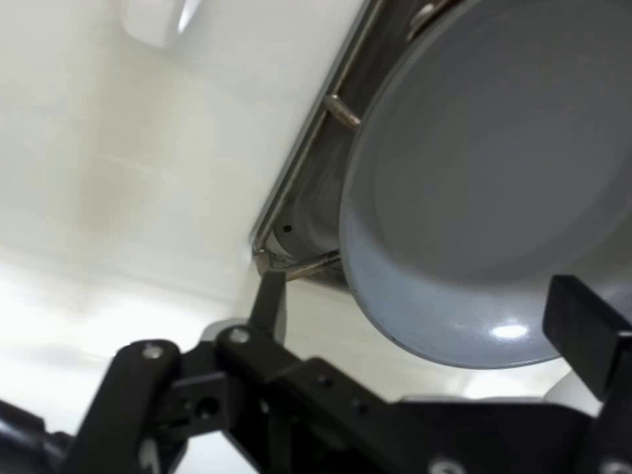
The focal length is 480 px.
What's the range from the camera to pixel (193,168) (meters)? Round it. 0.26 m.
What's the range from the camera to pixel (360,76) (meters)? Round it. 0.25 m.
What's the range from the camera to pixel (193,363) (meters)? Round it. 0.11 m.
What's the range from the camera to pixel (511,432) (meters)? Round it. 0.09 m.
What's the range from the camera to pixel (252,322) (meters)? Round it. 0.12 m.
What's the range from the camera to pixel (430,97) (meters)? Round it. 0.23 m.
